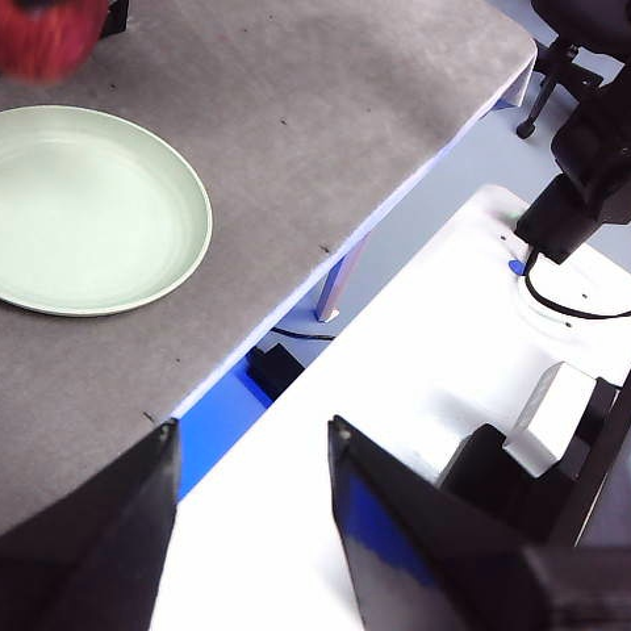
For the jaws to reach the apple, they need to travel 0.12 meters left, 0.10 meters up and 0.25 meters forward.
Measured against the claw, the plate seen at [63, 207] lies left.
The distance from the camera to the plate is 0.44 meters.
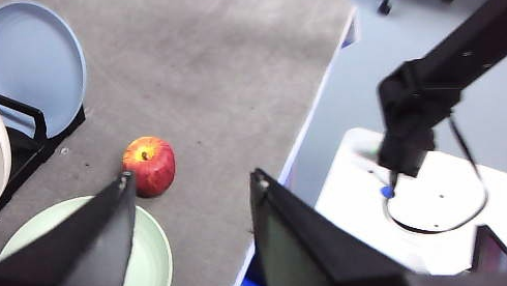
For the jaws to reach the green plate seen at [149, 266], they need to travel 0.05 meters left, 0.31 meters down and 0.32 meters forward.
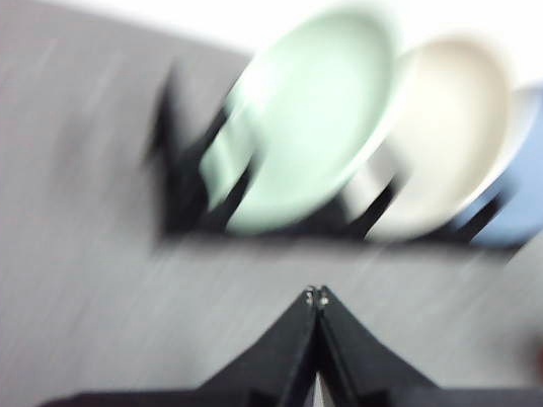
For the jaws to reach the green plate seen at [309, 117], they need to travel 0.01 meters left, 0.01 meters up and 0.26 meters forward.
